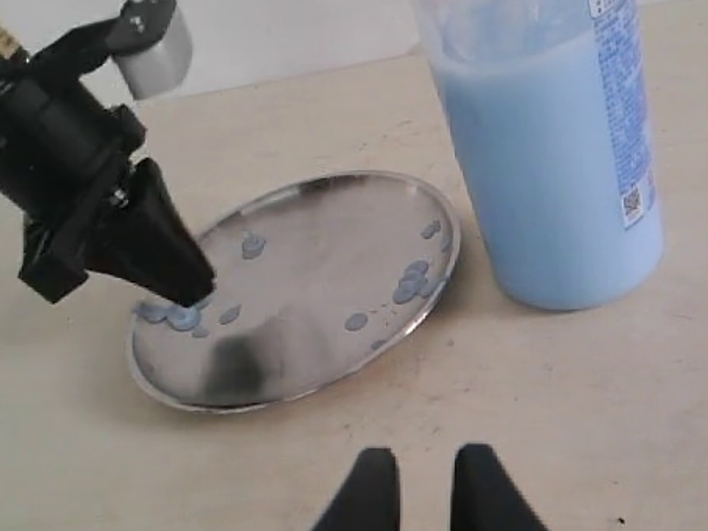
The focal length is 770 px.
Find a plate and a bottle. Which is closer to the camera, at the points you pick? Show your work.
Plate: pixel (333, 264), depth ≈ 47.9 cm
Bottle: pixel (532, 42), depth ≈ 29.2 cm
Compare the depths: 29.2 < 47.9
Closer: bottle
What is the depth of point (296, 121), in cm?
66.1
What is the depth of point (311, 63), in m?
0.727
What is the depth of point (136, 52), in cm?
34.3
